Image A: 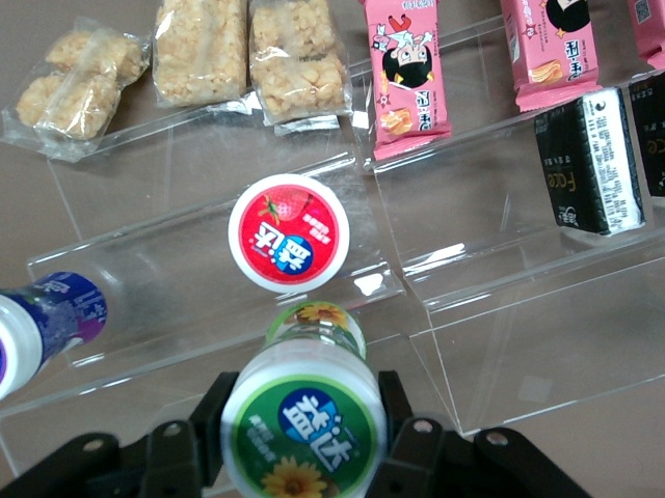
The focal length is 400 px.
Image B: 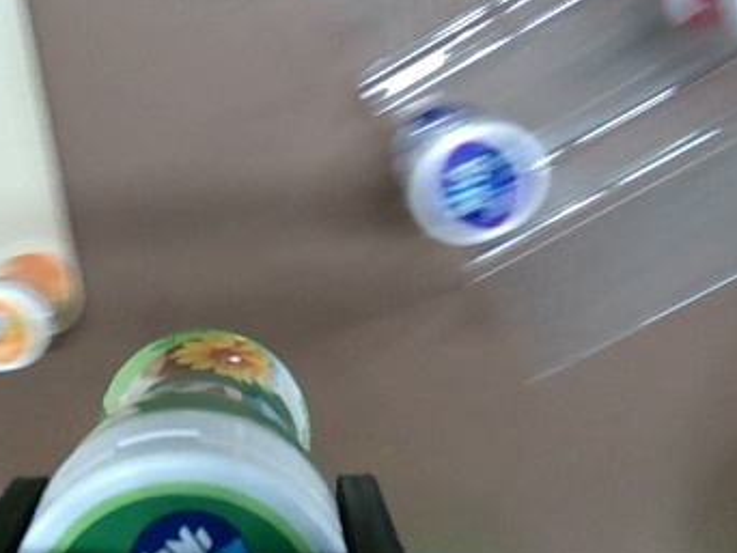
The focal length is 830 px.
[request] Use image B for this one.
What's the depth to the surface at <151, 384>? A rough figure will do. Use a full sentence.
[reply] Relative to the camera, the surface at <151, 384> sits at a depth of 17 cm.
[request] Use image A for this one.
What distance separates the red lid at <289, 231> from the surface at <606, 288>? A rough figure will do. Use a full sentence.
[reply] From the red lid at <289, 231> to the surface at <606, 288> it is 32 cm.
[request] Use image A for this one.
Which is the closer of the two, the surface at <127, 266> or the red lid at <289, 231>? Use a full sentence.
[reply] Weighing the surface at <127, 266> against the red lid at <289, 231> for camera distance, the nearer is the red lid at <289, 231>.
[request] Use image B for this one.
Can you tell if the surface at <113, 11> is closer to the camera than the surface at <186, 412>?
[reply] nope
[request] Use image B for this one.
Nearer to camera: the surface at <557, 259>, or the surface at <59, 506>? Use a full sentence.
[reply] Depth-wise, of the surface at <557, 259> and the surface at <59, 506>, the nearer is the surface at <59, 506>.
